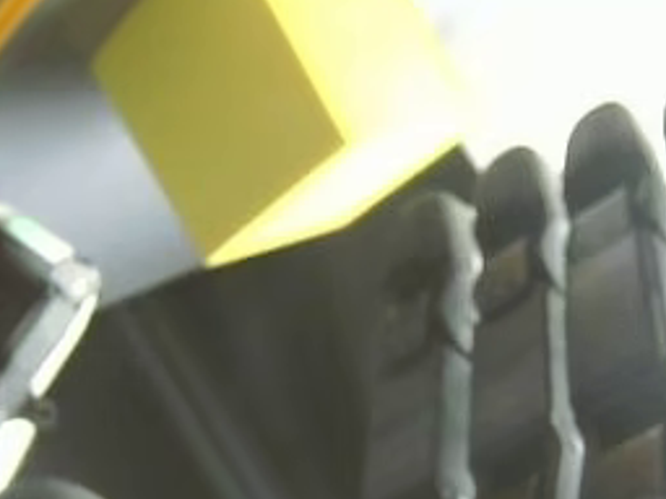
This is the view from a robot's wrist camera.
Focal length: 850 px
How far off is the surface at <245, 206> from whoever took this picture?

0.425 m.

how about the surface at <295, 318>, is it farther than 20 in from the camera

Yep.

